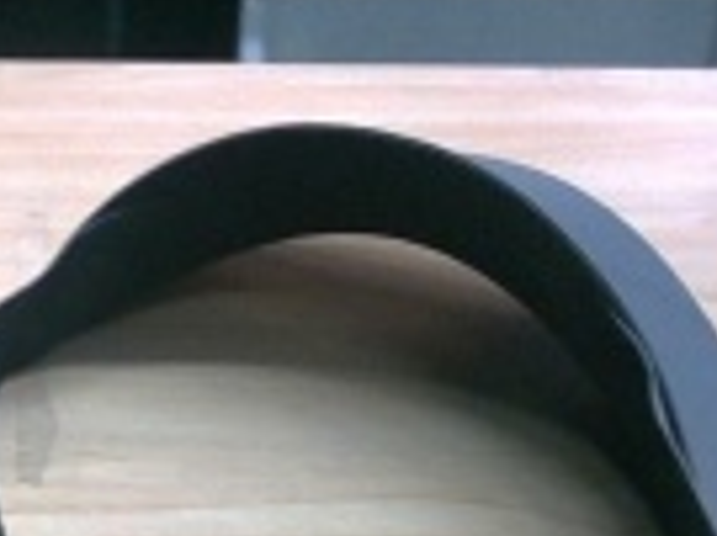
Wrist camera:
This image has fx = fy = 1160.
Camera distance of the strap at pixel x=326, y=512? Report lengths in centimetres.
24.4 cm
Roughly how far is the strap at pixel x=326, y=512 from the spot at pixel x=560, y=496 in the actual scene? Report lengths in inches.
2.0 in
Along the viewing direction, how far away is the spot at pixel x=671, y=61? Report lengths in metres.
1.984 m
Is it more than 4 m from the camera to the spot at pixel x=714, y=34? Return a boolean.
False
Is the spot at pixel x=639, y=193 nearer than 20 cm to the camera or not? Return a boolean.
False
